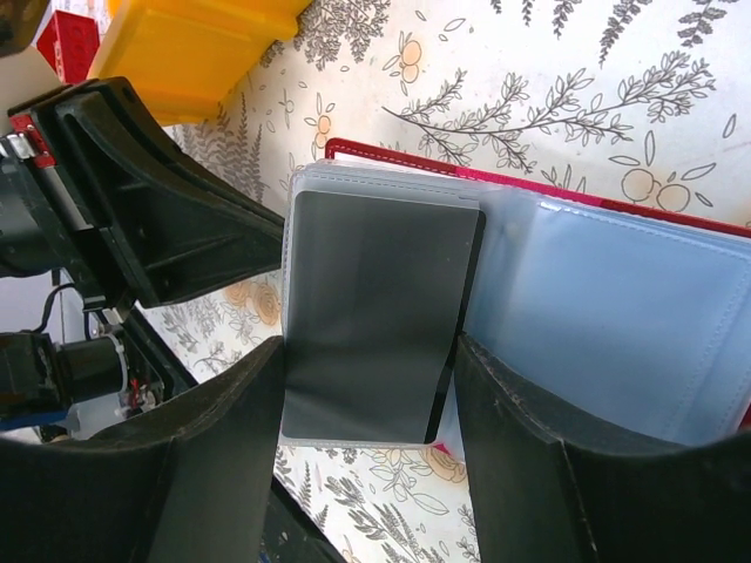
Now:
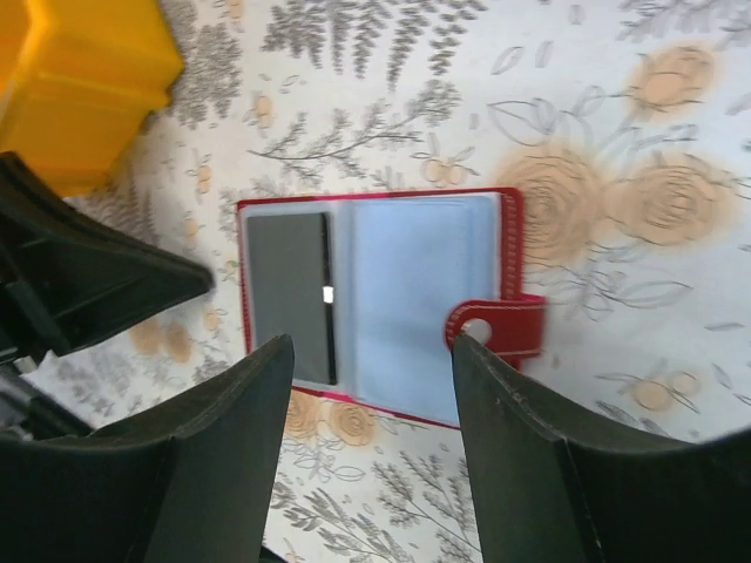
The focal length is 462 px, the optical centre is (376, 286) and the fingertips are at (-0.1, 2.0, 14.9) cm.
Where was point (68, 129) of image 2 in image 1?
[184, 53]
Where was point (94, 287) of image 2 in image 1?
[188, 241]
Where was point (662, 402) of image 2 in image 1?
out of view
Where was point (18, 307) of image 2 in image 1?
[110, 254]
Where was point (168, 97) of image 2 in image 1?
[297, 26]
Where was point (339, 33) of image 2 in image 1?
out of view
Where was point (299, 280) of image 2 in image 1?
[425, 277]
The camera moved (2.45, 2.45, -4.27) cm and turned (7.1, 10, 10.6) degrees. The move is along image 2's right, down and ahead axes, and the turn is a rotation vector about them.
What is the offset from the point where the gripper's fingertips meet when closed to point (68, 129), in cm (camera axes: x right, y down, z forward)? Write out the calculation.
Match in image 1: (184, 53)
Lens distortion: small
Without the rotation = (184, 53) rotated by (-7.1, -10, -10.6) degrees = (56, 149)
Disparity in y = 149 - 129 = 20 px
Pixels from centre = 149 - 286 = -137 px
Depth = (focal length * move down - pixels from centre * move ahead) / disparity = (462 * 2.45 - (-137) * (-4.27)) / 20 = (1131.9 - 584.99) / 20 = 546.91 / 20 = 27.3 cm
Right of the camera: about -18.5 cm
Down from the camera: about -9.4 cm
Offset = (right, down, depth) - fingertips = (-18.5, -9.4, 27.3) - (-0.1, 2.0, 14.9) = (-18.4, -11.4, 12.4) cm
Would closing now pinch that exact spot? no
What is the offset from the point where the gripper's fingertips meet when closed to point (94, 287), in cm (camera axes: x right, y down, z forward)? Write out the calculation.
Match in image 1: (188, 241)
Lens distortion: small
Without the rotation = (188, 241) rotated by (-7.1, -10, -10.6) degrees = (86, 343)
Disparity in y = 343 - 287 = 56 px
Pixels from centre = 343 - 286 = 57 px
Depth = (focal length * move down - pixels from centre * move ahead) / disparity = (462 * 2.45 - 57 * (-4.27)) / 56 = (1131.9 - (-243.39)) / 56 = 1375.29 / 56 = 24.6 cm
Right of the camera: about -15.2 cm
Down from the camera: about 0.1 cm
Offset = (right, down, depth) - fingertips = (-15.2, 0.1, 24.6) - (-0.1, 2.0, 14.9) = (-15.1, -1.9, 9.7) cm
Would closing now pinch that exact spot? no
